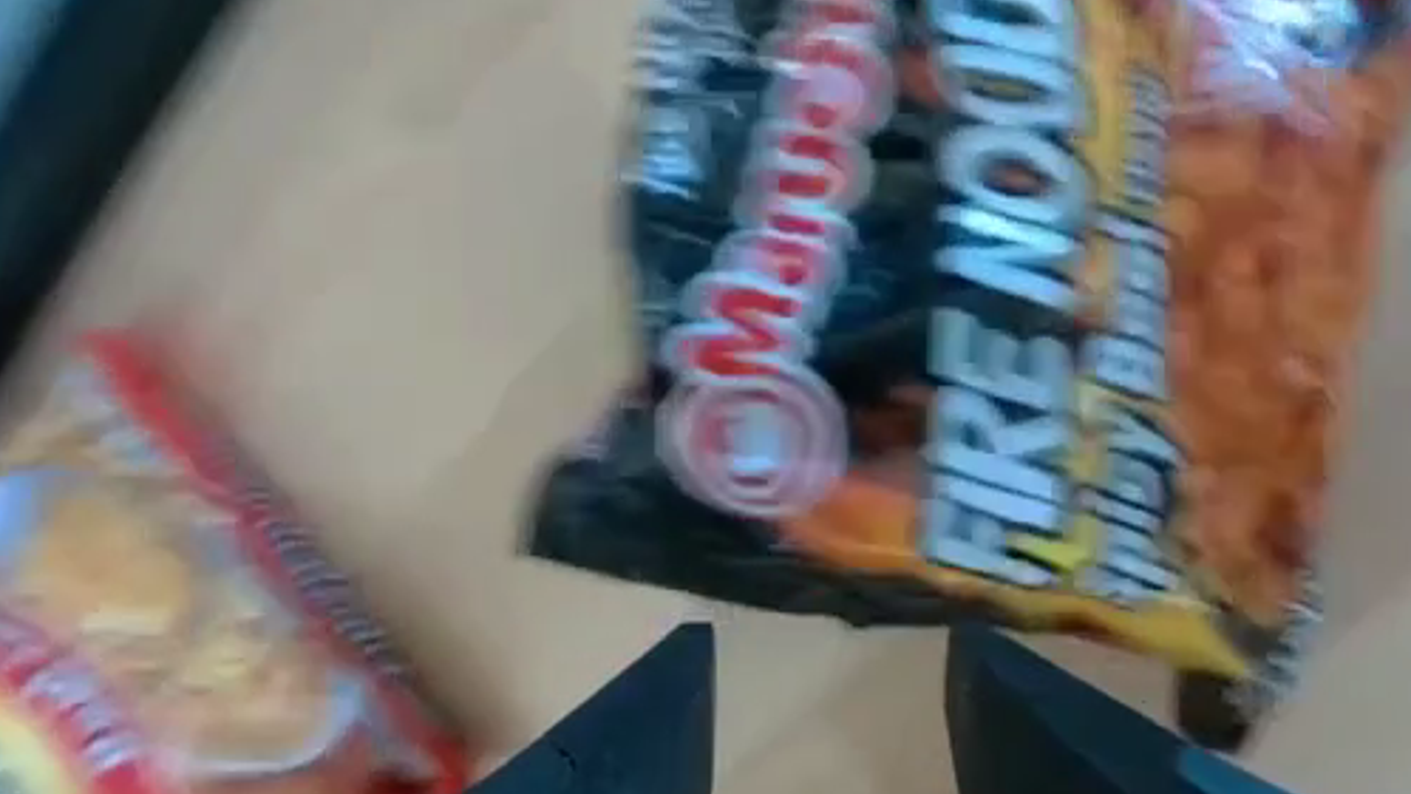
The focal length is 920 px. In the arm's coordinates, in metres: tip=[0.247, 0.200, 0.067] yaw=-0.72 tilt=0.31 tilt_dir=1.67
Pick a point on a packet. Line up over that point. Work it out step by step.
Packet: at (120, 673)
Where the gripper would land: (883, 542)
Gap right in the image: about -0.152 m
Gap up in the image: about -0.027 m
Image right, in the arm's axes = (cos(yaw), sin(yaw)) = (cos(-0.72), sin(-0.72)) = (0.752, -0.659)
Image up, in the arm's axes = (-sin(yaw), cos(yaw)) = (0.659, 0.752)
Move = gap right * image right + gap up * image up = -0.152 * (0.752, -0.659) + (-0.027) * (0.659, 0.752) = (-0.132, 0.080) m
Goal = tip + move = (0.247, 0.200) + (-0.132, 0.080) = (0.115, 0.280) m
Length of the move = sqrt((-0.132)^2 + 0.080^2) = 0.154 m
Already lined up (within 0.02 m)? 0.154 >= 0.02, so no
